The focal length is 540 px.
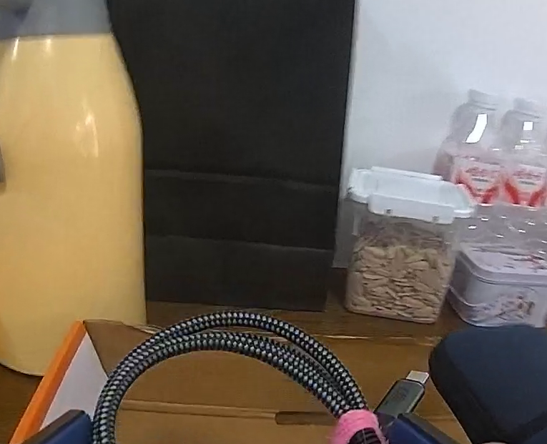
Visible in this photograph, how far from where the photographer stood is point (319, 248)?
502 mm

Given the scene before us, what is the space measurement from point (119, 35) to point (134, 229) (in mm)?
186

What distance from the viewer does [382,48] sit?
558mm

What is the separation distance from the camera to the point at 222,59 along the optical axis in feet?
1.494

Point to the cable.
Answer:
(227, 430)

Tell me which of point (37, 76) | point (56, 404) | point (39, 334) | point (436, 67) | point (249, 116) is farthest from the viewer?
point (436, 67)

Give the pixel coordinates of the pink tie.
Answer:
(356, 425)

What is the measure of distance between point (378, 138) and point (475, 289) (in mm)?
199

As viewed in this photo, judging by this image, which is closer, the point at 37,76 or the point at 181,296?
the point at 37,76

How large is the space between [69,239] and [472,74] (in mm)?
465

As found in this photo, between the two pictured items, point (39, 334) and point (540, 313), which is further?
point (540, 313)

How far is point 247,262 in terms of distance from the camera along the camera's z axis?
0.507m

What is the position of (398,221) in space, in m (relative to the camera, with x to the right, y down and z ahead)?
(0.113, -0.002, 0.476)

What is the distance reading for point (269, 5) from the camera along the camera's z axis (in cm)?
43.7

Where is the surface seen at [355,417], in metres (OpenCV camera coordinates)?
(0.024, 0.054, 0.142)

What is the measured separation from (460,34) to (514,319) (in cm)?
31.5

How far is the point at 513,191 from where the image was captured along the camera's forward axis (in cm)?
55.9

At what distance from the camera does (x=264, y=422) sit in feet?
1.145

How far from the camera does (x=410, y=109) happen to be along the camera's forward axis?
0.580 meters
